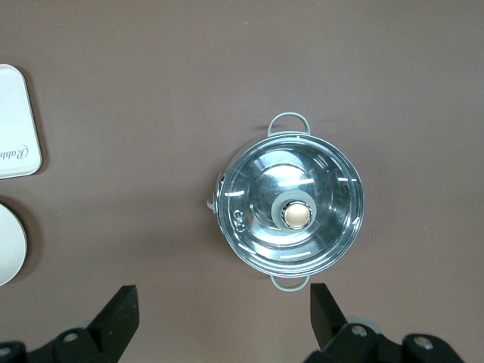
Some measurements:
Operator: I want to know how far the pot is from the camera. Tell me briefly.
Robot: The pot sits about 0.428 meters away.
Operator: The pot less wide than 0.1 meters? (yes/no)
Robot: No.
